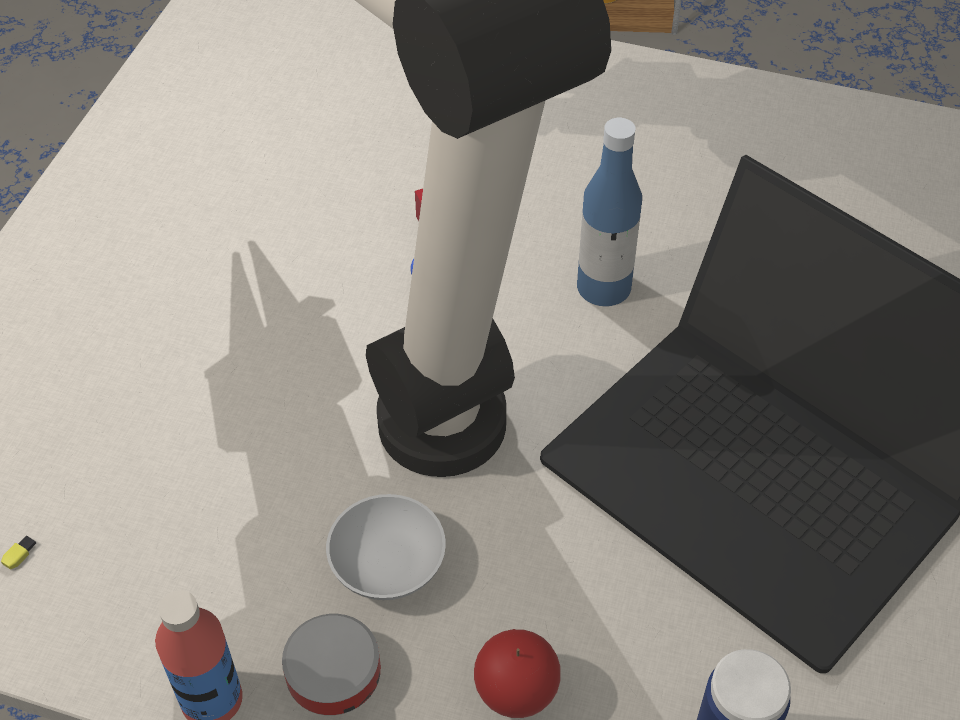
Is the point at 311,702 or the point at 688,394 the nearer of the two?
the point at 311,702

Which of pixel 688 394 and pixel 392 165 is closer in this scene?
pixel 688 394

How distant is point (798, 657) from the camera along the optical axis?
4.063 feet

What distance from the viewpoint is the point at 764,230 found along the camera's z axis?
1353 mm

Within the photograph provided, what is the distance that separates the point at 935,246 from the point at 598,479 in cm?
50.9

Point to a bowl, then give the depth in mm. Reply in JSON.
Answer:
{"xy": [385, 546], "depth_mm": 1310}

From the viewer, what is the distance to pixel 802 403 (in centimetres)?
139.8

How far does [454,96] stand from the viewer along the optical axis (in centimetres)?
88.1

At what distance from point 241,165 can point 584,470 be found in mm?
587

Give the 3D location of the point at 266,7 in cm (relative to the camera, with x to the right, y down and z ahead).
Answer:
(-28.2, -46.6, 182.3)

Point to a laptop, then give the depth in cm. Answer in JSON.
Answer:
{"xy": [788, 420], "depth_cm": 138.8}

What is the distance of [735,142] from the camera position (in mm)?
1659

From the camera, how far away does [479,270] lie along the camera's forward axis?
3.612 feet

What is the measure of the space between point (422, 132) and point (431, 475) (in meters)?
0.501

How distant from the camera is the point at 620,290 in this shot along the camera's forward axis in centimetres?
148.5

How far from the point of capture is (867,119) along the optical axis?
168.3 centimetres

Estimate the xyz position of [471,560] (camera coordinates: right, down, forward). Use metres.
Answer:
(-0.008, 0.190, 1.305)

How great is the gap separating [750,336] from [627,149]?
0.770 ft

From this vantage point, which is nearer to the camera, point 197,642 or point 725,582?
point 197,642
